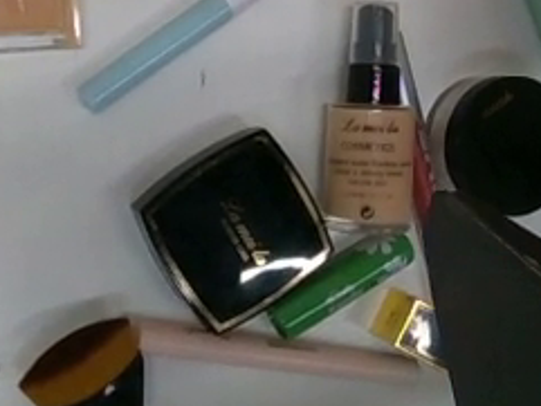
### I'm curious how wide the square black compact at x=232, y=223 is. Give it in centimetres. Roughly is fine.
7 centimetres

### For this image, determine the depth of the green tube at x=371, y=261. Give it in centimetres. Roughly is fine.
37 centimetres

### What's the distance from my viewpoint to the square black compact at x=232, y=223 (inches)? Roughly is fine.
14 inches

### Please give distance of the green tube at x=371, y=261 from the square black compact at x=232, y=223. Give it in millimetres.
66 millimetres

